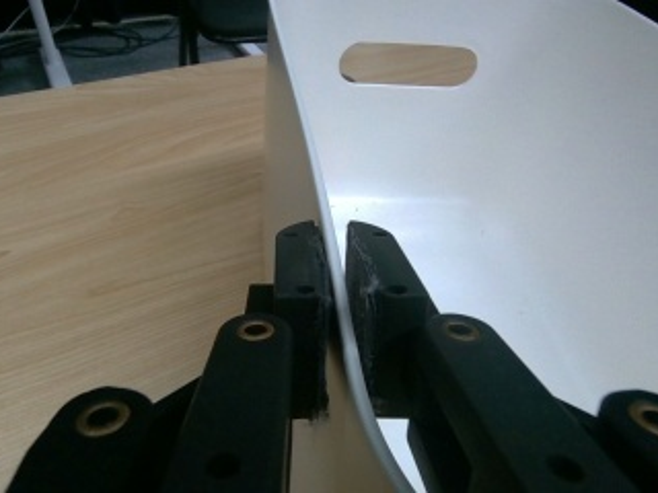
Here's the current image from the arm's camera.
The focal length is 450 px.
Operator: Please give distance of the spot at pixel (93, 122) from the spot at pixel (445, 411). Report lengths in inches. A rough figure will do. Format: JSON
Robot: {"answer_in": 15}
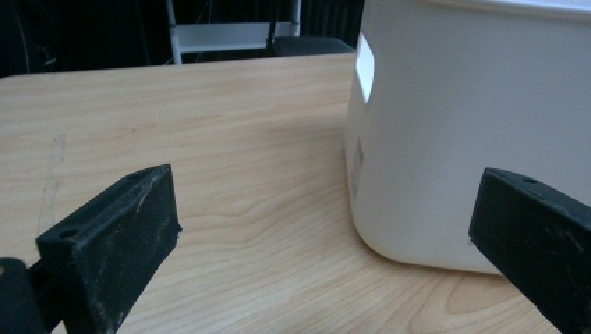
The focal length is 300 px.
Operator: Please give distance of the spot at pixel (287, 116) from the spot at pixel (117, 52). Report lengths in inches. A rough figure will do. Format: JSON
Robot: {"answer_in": 62}
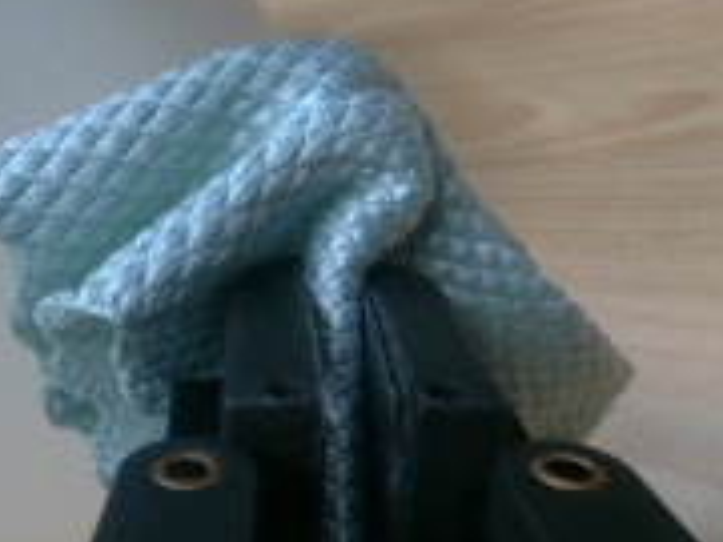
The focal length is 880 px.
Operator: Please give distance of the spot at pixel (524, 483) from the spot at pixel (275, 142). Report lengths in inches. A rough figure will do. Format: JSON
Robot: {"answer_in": 2}
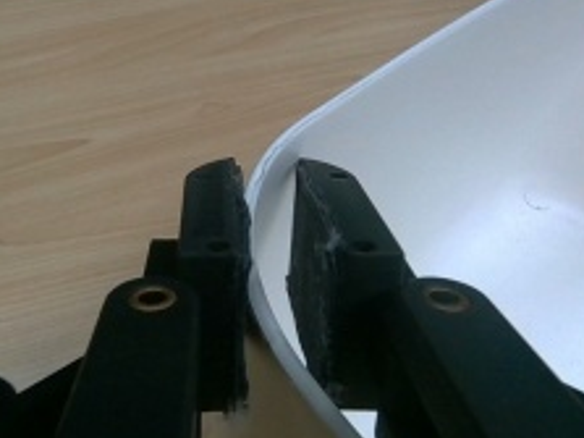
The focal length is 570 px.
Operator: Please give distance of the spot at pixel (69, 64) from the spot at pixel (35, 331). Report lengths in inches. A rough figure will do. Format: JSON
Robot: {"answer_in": 7}
